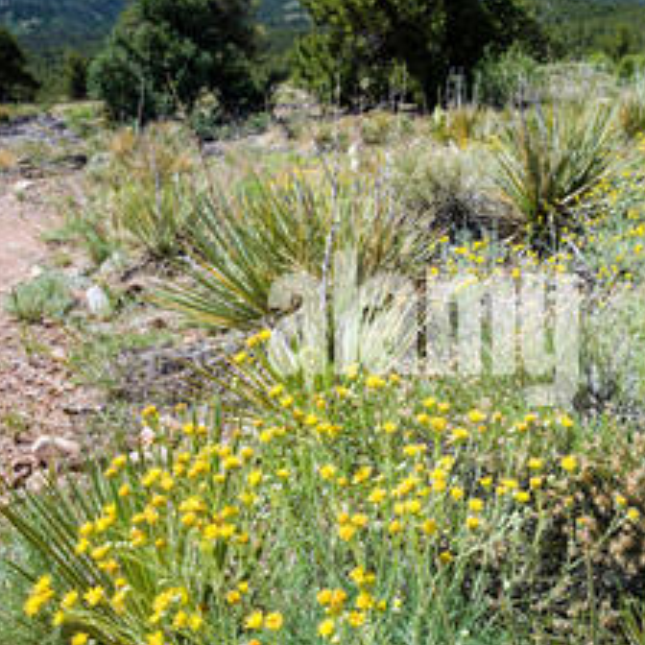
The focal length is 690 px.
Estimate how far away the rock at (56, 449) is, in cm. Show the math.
Endpoints: (31, 450), (80, 447)
True size: about 20.8 cm
Size in the image = sqrt((80 - 31)^2 + (450 - 447)^2) = 49 px
Depth = focal length * true size / size in the image = 690 * 20.8 / 49 = 292.9 cm
